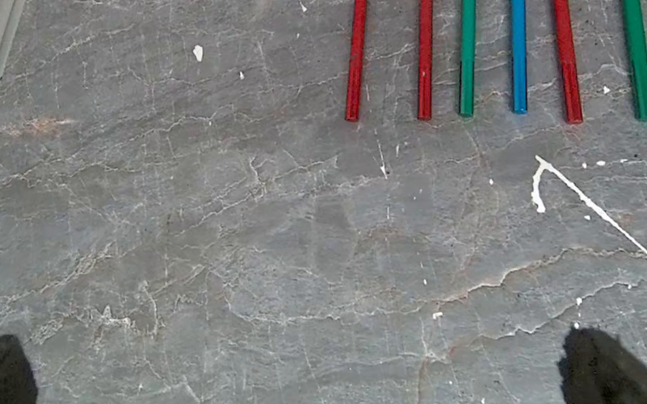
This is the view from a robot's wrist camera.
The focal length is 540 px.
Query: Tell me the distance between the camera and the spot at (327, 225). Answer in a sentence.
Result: Its depth is about 11.6 inches.
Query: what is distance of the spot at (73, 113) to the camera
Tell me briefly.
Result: 13.4 inches, roughly.
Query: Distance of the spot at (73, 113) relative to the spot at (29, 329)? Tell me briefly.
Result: About 4.7 inches apart.
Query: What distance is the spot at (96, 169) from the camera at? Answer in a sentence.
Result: Its depth is about 13.1 inches.
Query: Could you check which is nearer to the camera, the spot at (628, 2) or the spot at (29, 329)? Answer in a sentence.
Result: The spot at (628, 2) is closer to the camera.
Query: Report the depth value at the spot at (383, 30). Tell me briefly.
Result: Around 11.7 inches.
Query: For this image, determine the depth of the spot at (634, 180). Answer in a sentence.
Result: The depth is 10.4 inches.
